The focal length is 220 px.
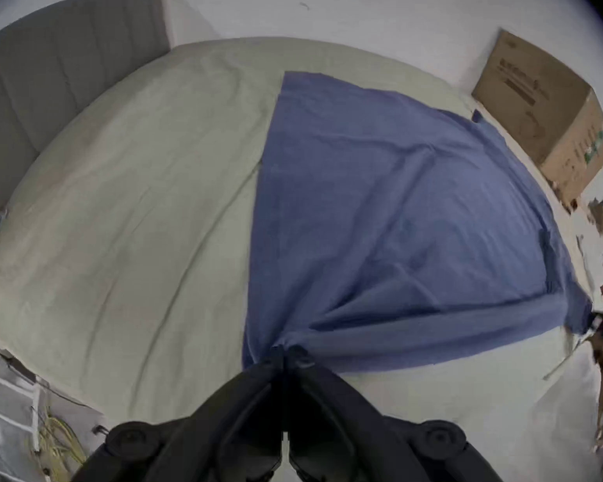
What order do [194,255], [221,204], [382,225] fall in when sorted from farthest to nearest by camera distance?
[382,225] > [221,204] > [194,255]

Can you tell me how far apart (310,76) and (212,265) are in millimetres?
413

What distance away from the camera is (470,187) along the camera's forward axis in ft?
0.805

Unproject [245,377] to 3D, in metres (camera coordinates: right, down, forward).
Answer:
(-0.022, 0.054, 0.075)

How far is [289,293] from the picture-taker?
151 mm

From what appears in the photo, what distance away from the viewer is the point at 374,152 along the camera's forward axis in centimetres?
24.2

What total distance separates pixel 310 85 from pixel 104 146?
33.7cm

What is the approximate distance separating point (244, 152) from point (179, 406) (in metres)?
0.220

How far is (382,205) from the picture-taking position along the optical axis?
0.203 metres

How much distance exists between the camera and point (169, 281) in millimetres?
129

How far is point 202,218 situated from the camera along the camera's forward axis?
15.8cm

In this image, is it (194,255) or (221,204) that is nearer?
(194,255)

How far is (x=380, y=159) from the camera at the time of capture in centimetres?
23.8

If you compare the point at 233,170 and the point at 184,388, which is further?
the point at 233,170

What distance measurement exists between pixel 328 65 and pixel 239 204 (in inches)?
19.46

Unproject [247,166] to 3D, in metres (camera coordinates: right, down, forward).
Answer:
(-0.048, -0.069, 0.194)

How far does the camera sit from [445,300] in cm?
16.4

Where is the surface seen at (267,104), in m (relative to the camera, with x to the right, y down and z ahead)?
(-0.043, -0.188, 0.268)

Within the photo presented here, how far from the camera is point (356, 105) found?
30.4 cm

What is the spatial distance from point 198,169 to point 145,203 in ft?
0.190

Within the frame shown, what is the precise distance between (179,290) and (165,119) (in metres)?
0.250

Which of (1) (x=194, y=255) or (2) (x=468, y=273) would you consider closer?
(1) (x=194, y=255)

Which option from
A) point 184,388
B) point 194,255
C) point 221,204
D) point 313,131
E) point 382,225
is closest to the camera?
point 184,388
